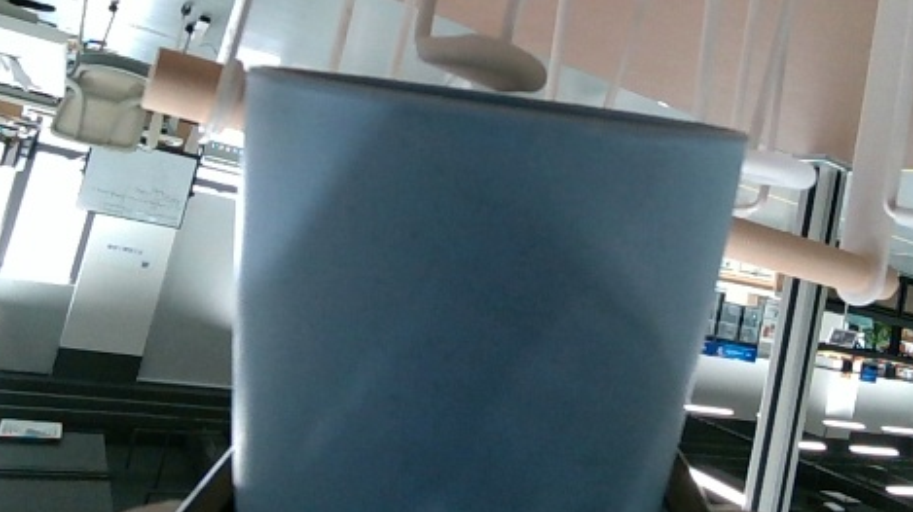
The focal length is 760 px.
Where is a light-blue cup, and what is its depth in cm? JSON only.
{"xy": [477, 271], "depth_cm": 9.0}
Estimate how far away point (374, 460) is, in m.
0.10
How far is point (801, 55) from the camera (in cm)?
57.4
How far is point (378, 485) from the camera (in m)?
0.10
